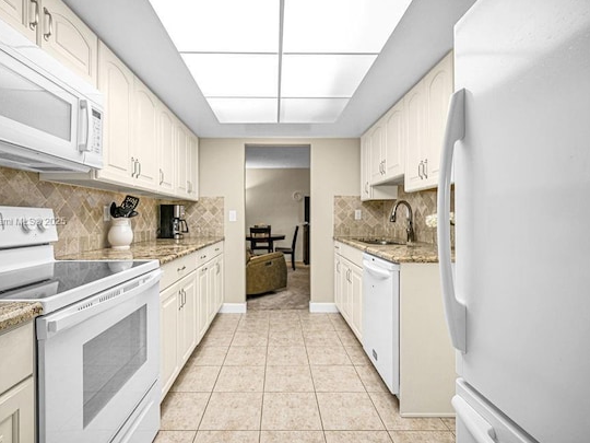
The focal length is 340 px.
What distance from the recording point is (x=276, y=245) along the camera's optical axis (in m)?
8.68

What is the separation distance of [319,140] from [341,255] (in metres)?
1.45

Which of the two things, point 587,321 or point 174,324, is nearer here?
point 587,321

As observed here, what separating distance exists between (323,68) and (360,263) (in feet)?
4.89

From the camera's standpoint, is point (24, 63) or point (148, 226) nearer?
point (24, 63)

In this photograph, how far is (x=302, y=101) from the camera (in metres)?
2.76

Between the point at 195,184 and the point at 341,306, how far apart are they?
214 cm

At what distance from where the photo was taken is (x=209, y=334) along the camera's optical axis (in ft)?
10.6

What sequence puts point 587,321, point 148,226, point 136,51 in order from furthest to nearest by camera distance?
point 148,226 → point 136,51 → point 587,321

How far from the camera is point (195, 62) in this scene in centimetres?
205

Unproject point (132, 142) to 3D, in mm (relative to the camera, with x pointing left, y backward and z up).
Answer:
(1055, -2116, 509)

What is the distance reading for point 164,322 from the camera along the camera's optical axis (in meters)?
1.87

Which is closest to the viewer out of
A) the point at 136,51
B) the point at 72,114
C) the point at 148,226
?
the point at 72,114

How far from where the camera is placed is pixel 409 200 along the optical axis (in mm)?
3494

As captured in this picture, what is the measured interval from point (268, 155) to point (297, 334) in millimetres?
4269

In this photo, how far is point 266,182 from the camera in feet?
28.7

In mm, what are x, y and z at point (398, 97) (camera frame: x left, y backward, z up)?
(-834, -2812, 1007)

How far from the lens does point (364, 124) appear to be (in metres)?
3.54

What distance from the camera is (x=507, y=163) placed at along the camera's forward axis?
26.8 inches

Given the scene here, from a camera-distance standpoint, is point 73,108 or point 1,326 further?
point 73,108

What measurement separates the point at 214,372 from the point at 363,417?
1079 millimetres

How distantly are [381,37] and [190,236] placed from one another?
117 inches

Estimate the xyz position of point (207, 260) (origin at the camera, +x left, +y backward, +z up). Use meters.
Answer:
(0.83, -3.10, -0.37)
